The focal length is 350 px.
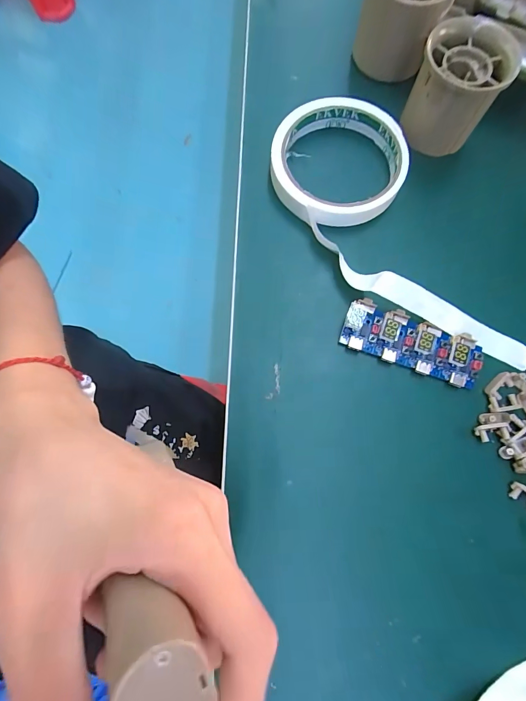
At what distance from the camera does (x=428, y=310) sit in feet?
0.706

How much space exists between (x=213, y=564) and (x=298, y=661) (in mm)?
120

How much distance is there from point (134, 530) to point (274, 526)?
11.5 cm

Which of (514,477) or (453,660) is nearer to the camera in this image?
(453,660)

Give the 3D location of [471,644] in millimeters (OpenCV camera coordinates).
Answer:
(109, 153, 177)

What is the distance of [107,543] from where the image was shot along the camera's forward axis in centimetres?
11.1

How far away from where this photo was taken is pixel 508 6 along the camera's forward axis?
26.4cm

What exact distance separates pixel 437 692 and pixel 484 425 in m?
0.139

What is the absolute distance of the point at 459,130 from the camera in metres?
0.243

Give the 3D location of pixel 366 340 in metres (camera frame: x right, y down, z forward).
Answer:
(0.065, -0.006, 0.220)

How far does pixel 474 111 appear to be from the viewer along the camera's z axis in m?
0.229

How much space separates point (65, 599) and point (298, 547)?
0.131 metres

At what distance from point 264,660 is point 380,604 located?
0.112 meters

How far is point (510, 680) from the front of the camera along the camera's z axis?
0.565 feet

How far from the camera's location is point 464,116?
0.764 ft

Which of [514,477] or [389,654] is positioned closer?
[389,654]

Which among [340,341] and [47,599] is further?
[340,341]

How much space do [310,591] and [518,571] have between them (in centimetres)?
11.6

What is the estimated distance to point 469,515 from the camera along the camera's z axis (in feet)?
0.647

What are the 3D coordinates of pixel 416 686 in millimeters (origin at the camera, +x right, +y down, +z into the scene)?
(78, 171, 173)

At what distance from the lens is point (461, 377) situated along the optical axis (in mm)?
214
